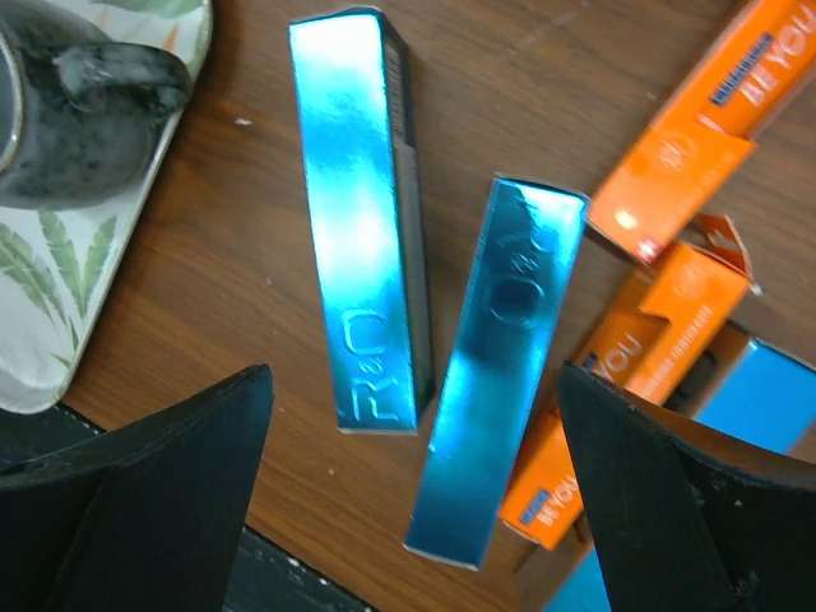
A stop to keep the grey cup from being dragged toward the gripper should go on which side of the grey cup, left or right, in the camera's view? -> right
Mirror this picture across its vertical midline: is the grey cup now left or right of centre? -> right
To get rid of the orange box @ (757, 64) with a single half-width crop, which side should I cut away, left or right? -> right
